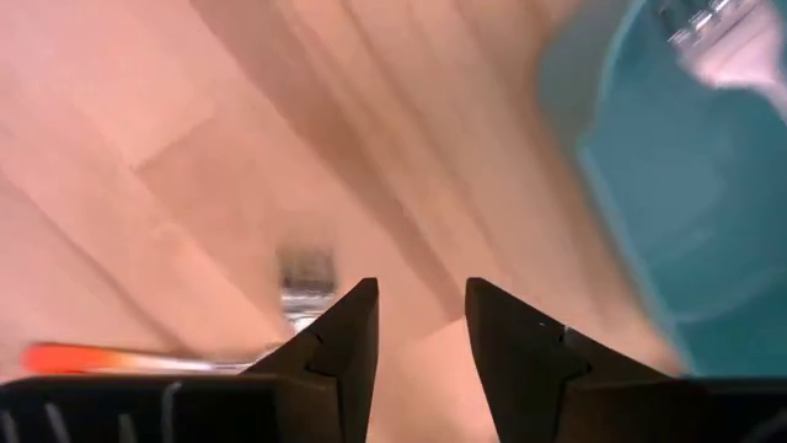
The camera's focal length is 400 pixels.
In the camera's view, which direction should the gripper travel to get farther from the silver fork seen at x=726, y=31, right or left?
Left
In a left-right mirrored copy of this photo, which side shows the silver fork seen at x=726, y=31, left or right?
Left
